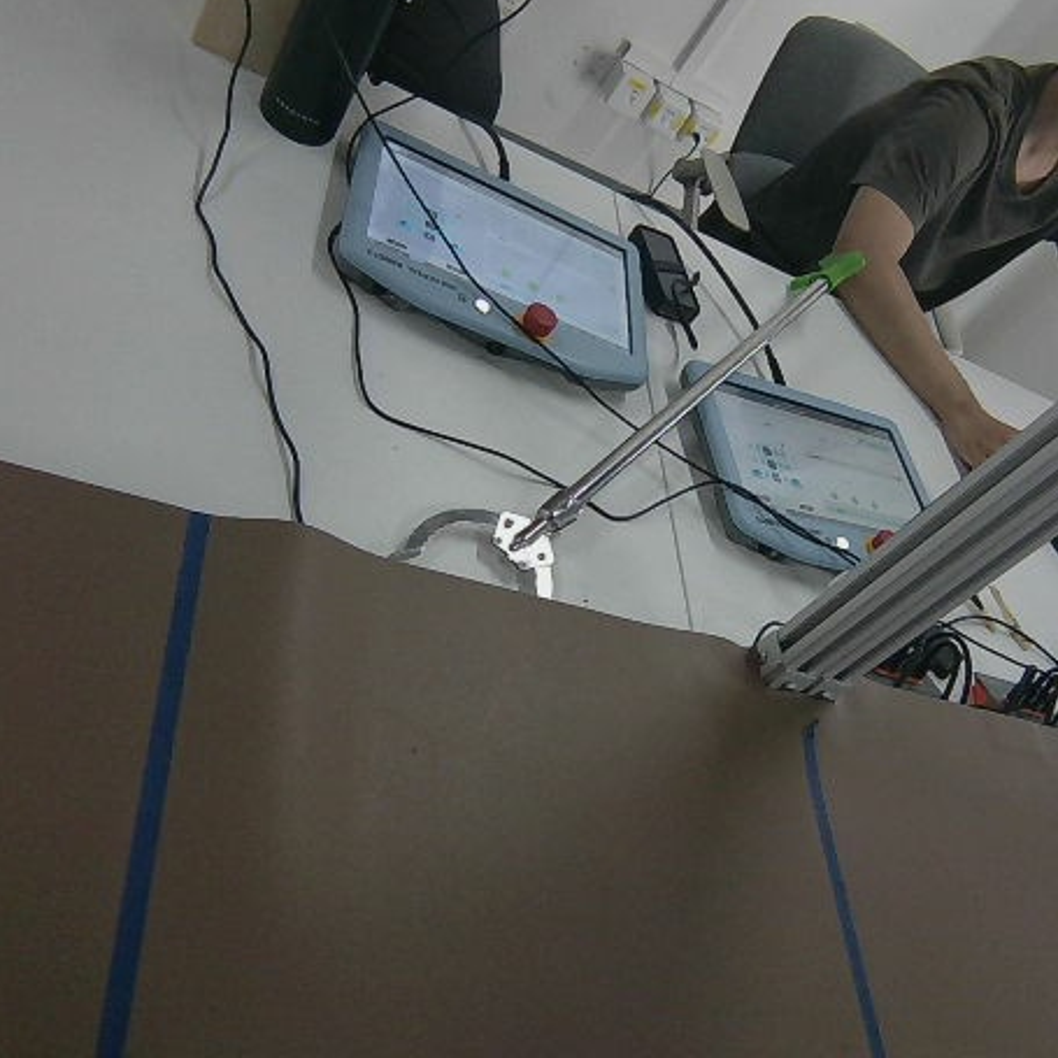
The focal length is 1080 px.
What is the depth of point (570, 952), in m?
0.532
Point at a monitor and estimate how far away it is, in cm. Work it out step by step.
Position in the image: (415, 203)
Edge pixels: (350, 194), (643, 334)
Apparent size = √((643 - 350)² + (334 - 194)²) = 325 px
True size ≈ 29.2 cm
Distance from the camera = focal length × true size / apparent size = 1080 × 29.2 / 325 = 97.0 cm
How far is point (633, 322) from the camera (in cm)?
104.2
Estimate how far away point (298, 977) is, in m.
0.454
